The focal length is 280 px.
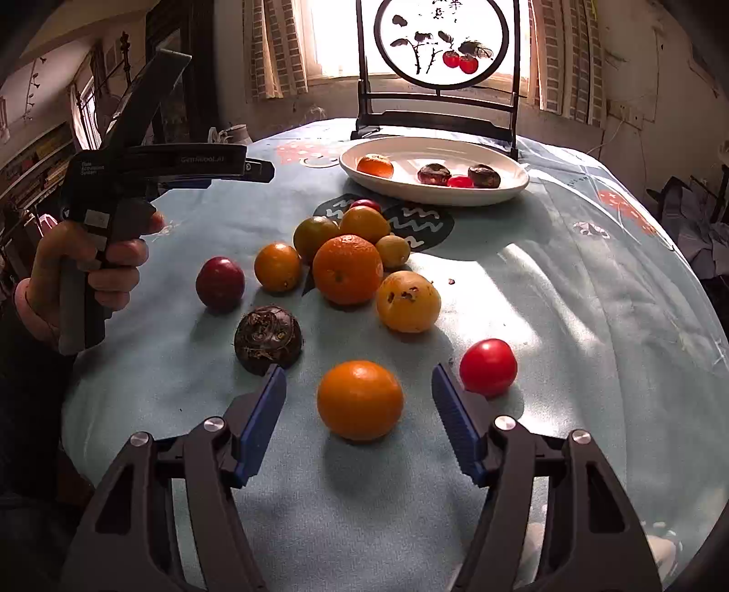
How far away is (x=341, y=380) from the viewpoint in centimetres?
11.6

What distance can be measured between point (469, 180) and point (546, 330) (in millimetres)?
195

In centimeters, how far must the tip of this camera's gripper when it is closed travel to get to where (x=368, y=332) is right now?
4.7

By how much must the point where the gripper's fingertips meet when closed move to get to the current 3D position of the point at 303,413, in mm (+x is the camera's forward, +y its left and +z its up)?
(6, 31, -24)

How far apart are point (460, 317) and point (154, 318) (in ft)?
0.795

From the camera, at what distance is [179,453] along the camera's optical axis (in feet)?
0.204

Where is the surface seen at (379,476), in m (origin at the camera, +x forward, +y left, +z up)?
(0.108, -0.008, -0.081)

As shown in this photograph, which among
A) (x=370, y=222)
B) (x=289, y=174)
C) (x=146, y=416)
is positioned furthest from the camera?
(x=289, y=174)

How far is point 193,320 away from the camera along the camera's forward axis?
18.9 centimetres

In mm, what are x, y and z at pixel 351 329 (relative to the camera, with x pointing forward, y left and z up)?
(175, 6, -20)

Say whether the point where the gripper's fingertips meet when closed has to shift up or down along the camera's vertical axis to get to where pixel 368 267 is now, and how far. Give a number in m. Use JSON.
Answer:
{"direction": "up", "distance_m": 0.055}

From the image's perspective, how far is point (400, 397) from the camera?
11.7 centimetres

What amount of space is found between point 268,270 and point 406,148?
0.354m

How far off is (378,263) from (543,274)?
0.139m

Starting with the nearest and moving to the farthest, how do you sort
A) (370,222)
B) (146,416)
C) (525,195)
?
(146,416) → (370,222) → (525,195)

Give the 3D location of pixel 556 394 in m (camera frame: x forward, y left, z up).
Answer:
(0.124, -0.111, -0.055)

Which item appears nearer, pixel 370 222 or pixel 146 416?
pixel 146 416

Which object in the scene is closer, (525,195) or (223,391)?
(223,391)

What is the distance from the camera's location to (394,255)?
210mm

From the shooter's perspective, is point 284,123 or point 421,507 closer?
point 421,507

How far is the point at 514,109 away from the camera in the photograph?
0.424 metres

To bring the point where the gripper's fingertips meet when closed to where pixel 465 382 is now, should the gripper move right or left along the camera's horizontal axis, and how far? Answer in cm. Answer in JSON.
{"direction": "right", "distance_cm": 5.2}

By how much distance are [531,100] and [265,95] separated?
1.110 m

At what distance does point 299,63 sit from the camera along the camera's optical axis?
93.1cm

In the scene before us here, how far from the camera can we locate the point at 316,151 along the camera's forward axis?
0.473 m

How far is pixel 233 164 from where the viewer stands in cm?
14.6

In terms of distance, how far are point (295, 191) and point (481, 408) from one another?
33.8 cm
